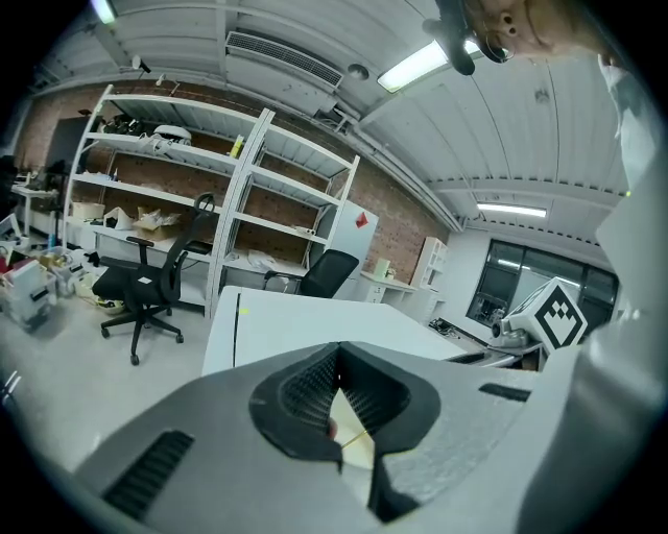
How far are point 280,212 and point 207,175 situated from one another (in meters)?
1.014

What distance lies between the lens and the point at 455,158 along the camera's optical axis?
1753 millimetres

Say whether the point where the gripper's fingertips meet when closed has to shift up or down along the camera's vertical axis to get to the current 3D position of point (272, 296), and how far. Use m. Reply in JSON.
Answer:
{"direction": "down", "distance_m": 0.054}

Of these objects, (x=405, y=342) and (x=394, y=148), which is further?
(x=394, y=148)

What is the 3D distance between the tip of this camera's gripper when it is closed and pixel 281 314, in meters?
0.358

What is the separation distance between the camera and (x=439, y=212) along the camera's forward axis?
303.8cm

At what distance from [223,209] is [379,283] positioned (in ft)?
6.790

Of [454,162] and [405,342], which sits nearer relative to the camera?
[405,342]

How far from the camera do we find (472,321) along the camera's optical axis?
10.497ft

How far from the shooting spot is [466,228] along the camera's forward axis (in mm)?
3662

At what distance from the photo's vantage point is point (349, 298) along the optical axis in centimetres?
200.6

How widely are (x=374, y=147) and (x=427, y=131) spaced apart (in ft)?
2.576

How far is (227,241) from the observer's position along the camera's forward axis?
1.193 metres

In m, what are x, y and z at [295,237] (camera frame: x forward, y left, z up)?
(2.081, 0.542, 0.373)

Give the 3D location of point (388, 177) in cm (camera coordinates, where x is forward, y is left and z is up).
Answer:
(257.2, -95.6, 157.9)

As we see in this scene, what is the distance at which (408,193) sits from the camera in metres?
2.887

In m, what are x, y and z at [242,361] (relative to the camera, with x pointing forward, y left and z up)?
(0.217, 0.156, -0.162)

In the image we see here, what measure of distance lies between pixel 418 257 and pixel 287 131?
354.8 centimetres

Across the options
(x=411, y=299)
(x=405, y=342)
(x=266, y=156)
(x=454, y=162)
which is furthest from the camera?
(x=411, y=299)

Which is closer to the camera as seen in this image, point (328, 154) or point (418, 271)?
point (328, 154)

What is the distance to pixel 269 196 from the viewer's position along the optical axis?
179.7 centimetres

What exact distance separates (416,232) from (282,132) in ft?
10.473

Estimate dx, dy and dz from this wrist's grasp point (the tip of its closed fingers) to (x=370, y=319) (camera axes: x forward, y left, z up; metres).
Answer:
(0.476, -0.124, -0.160)

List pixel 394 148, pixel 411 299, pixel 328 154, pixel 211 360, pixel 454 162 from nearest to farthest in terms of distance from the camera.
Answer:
pixel 211 360 < pixel 328 154 < pixel 454 162 < pixel 394 148 < pixel 411 299

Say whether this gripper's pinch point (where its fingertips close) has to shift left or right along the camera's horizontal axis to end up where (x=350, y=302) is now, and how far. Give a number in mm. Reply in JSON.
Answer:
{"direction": "right", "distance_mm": 56}

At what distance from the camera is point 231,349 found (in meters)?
0.228

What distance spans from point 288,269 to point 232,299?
130.9 cm
